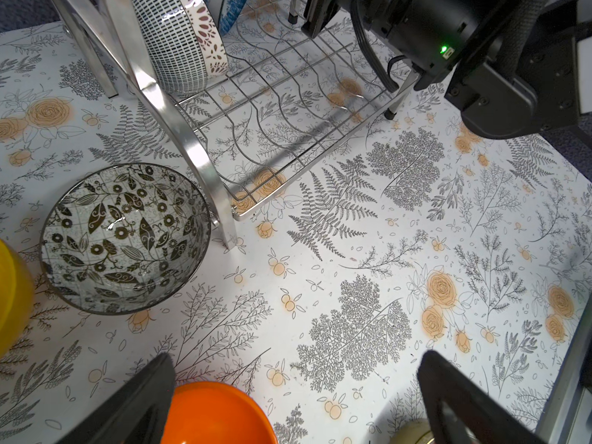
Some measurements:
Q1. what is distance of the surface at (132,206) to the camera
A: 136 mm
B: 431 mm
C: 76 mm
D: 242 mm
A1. D

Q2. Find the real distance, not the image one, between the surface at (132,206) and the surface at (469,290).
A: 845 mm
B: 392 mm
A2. B

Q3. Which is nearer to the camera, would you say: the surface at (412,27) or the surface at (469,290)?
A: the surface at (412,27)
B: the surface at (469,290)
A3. A

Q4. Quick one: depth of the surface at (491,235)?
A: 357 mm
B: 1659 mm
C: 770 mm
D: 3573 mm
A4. A

